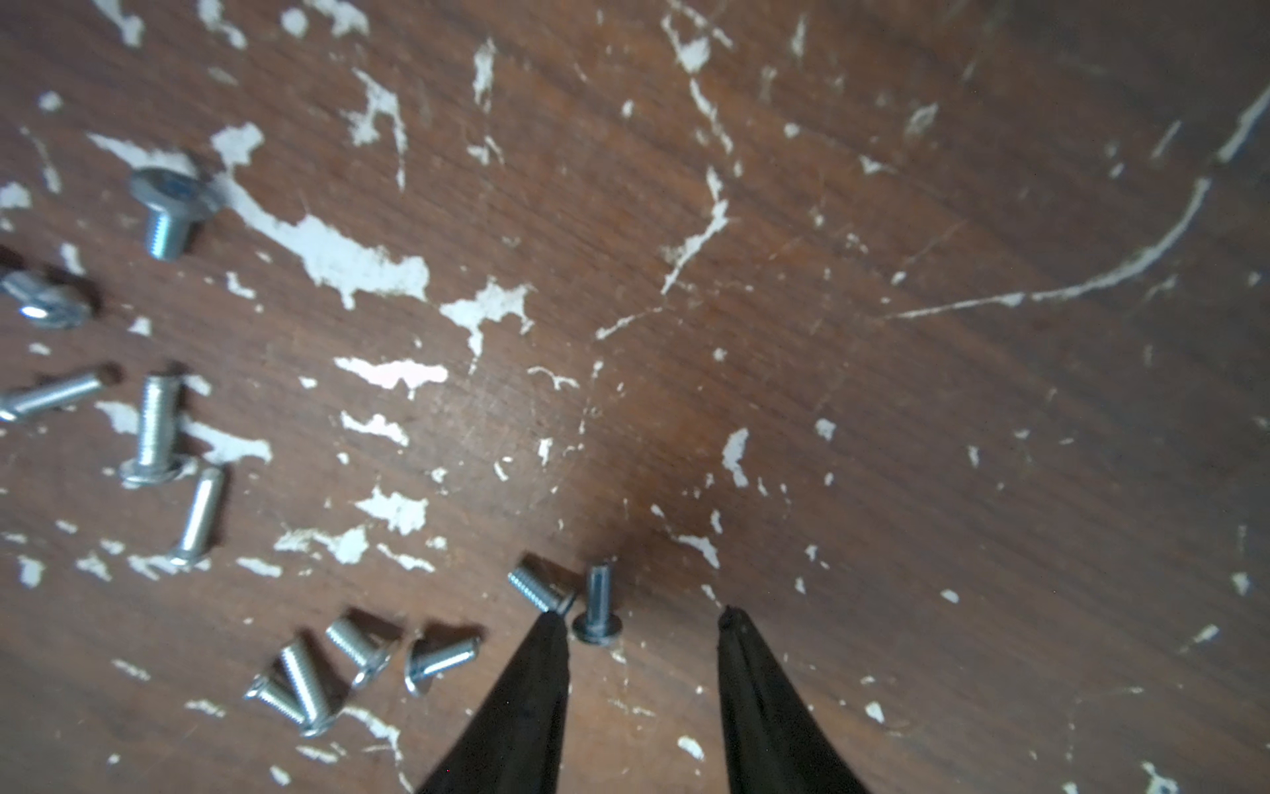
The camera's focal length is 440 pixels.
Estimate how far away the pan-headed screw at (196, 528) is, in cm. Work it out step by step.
True span: about 2.3 cm
Opposite edges: (181, 568), (220, 468)
Span in pixels = sqrt((220 - 181)^2 + (568 - 468)^2) = 107 px
Depth = focal length * true span / span in pixels = 440 * 2.3 / 107 = 9.5 cm
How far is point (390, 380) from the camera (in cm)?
9.6
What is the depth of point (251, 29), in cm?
8.0
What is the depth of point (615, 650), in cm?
11.0
